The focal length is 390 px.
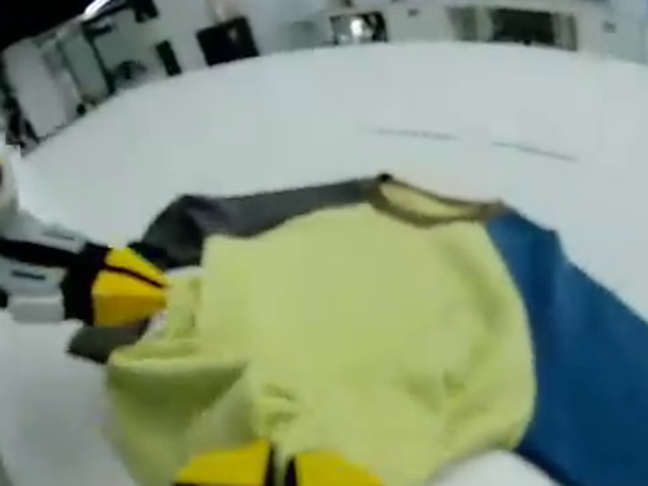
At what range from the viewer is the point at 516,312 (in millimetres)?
236

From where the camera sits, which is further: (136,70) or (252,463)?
(136,70)

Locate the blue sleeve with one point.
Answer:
[623, 408]

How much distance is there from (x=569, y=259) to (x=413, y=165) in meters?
0.210

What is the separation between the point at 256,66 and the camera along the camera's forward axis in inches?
45.03

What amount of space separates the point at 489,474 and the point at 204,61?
9.985ft

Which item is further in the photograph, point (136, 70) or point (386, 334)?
point (136, 70)

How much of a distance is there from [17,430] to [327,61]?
3.371 feet

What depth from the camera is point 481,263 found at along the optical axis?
0.276 m

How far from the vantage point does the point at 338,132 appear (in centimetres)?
54.4

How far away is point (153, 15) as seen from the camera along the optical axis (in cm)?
266.8

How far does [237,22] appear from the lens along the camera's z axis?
2.347 m

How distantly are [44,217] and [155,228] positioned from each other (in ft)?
1.333

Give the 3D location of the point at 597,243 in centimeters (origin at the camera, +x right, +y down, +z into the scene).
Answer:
(24.0, -0.4, 27.5)

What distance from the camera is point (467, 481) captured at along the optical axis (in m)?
0.166

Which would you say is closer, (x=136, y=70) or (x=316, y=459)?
(x=316, y=459)

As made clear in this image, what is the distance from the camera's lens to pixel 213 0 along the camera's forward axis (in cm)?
234.0

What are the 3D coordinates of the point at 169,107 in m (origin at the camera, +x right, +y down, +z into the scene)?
(-0.431, -0.399, 1.000)
